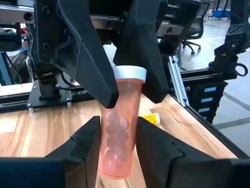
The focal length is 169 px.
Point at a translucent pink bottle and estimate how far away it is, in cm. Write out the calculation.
Location: (116, 137)
Endpoints: (111, 178), (127, 65)
Apparent size = sqrt((127 - 111)^2 + (178 - 65)^2) = 114 px
Actual size: about 6.5 cm
Depth = focal length * actual size / apparent size = 169 * 6.5 / 114 = 9.6 cm
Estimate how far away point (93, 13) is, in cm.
12.8
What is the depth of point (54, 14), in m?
0.110
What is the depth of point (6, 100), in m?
0.506
